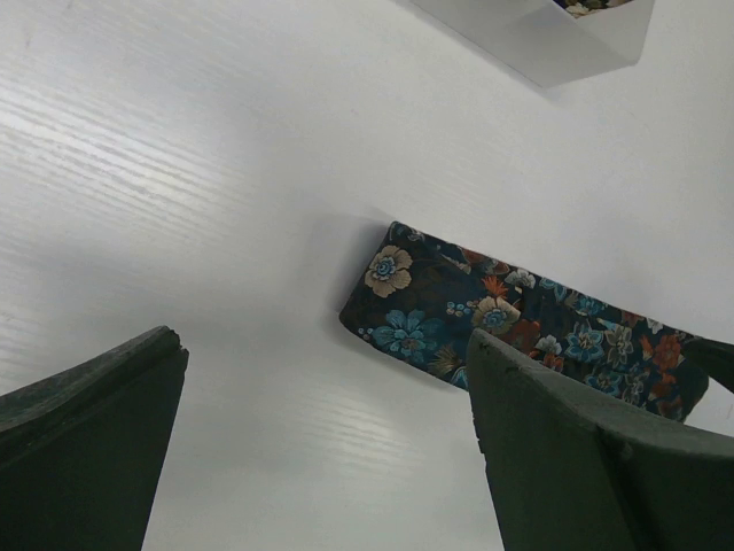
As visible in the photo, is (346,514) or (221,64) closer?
(221,64)

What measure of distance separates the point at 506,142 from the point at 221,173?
0.575 ft

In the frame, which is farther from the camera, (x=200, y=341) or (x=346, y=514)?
(x=346, y=514)

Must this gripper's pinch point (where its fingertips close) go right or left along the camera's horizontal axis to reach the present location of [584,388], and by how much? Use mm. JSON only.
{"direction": "right", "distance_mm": 55}

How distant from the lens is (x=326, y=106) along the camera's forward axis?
9.66 inches

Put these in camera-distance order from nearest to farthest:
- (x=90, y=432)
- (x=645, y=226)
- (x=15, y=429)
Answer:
(x=15, y=429), (x=90, y=432), (x=645, y=226)

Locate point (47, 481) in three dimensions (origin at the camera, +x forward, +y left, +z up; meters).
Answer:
(0.078, 0.053, -0.034)

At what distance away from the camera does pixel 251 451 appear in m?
0.24

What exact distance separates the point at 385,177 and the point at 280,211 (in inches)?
2.46

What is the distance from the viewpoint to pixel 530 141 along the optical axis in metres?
0.32

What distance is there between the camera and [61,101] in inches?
7.41

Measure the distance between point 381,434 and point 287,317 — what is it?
92 mm

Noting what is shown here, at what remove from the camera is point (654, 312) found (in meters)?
0.40

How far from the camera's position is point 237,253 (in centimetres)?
23.0

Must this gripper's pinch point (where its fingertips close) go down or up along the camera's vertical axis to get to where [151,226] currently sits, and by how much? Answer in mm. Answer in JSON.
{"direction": "up", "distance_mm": 39}

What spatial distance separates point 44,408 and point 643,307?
414 mm

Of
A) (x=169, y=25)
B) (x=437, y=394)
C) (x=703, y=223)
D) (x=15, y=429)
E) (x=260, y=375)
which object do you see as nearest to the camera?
(x=15, y=429)

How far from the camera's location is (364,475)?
0.915ft

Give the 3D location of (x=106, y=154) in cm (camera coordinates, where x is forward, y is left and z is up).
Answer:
(19.8, 10.7, 5.0)

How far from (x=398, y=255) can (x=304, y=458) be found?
11.7cm

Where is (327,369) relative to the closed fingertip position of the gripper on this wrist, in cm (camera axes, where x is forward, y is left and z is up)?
(11.1, 0.8, -3.1)

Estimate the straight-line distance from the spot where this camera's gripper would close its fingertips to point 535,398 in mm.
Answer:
70

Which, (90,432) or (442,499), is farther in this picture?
(442,499)

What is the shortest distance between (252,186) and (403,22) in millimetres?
120

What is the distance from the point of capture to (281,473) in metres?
0.25

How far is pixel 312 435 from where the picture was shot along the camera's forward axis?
26.0 centimetres

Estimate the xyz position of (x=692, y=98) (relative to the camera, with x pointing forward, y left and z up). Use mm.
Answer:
(399, -252, 138)
